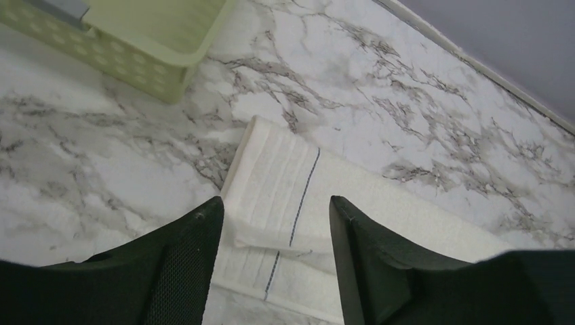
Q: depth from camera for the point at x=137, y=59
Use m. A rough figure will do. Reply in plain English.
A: Roughly 0.20 m.
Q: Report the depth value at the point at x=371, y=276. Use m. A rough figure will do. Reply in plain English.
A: The camera is 0.08 m from the point at x=371, y=276.
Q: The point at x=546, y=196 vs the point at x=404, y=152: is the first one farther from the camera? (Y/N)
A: Y
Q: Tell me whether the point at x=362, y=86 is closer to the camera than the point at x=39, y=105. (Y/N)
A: N
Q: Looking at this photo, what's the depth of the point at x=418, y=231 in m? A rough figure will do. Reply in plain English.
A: Roughly 0.34 m.
